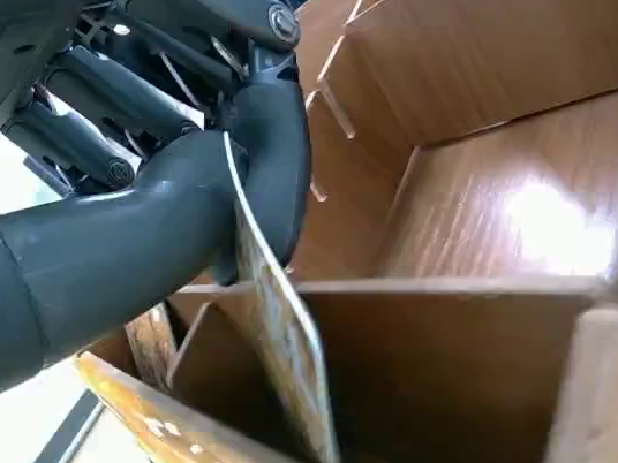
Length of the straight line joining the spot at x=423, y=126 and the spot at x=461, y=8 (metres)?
0.040 m
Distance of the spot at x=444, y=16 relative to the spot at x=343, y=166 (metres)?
0.050 m
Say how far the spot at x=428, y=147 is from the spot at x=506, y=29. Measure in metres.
0.046 m
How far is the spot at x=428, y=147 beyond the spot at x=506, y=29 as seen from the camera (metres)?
0.036 m
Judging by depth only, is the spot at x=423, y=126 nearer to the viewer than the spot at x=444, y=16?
no
